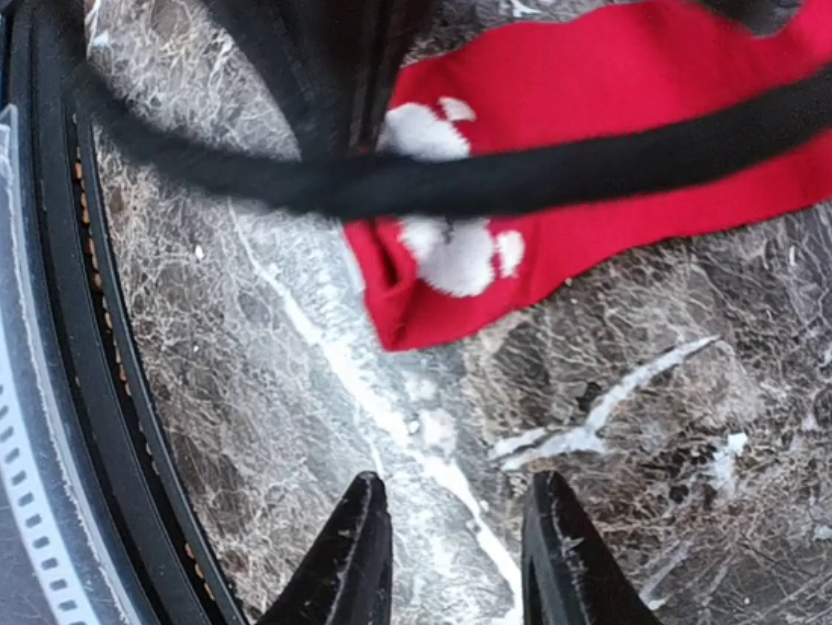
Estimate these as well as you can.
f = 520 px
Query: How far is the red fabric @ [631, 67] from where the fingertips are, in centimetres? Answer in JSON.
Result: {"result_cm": 13.2}
